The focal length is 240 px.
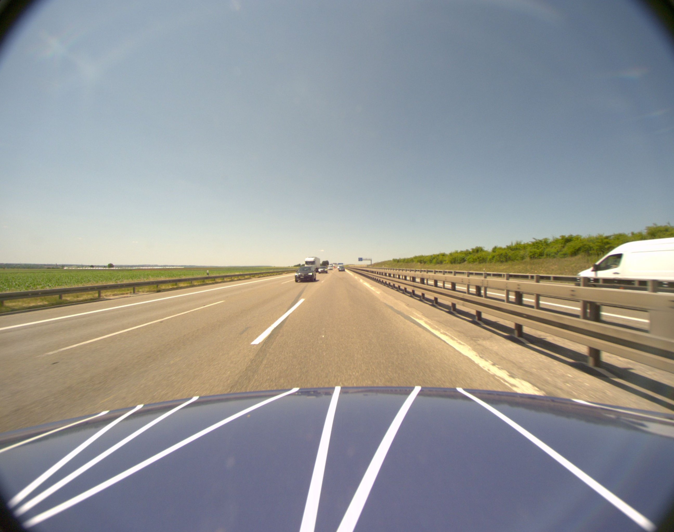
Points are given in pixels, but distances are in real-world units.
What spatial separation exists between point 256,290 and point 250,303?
6394 millimetres

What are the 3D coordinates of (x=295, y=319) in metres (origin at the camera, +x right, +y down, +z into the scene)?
(-1.38, 1.61, 7.53)

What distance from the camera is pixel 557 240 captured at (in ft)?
123

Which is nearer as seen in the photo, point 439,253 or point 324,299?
point 324,299

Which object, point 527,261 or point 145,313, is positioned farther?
point 527,261

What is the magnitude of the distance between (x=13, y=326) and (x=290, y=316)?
8.80m

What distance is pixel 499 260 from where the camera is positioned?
4582cm

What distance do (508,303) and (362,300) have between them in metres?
5.95

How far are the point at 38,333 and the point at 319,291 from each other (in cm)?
1141

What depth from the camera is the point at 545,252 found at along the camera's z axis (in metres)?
35.6

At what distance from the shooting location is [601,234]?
3082cm

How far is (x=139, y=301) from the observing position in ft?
42.2

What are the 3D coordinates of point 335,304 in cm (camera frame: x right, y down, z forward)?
(-13, 155, 1018)

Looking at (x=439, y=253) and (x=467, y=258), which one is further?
(x=439, y=253)

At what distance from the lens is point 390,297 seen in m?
11.8

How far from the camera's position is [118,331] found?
6680mm

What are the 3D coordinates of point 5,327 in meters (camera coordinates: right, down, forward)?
(-10.55, 1.86, 7.49)

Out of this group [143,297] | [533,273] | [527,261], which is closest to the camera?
[143,297]

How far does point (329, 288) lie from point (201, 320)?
9.93 m

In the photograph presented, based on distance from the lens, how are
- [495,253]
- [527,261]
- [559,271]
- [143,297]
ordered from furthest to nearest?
1. [495,253]
2. [527,261]
3. [559,271]
4. [143,297]

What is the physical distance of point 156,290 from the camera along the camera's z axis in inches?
658

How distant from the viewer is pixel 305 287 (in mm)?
18395

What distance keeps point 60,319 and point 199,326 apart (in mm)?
6117
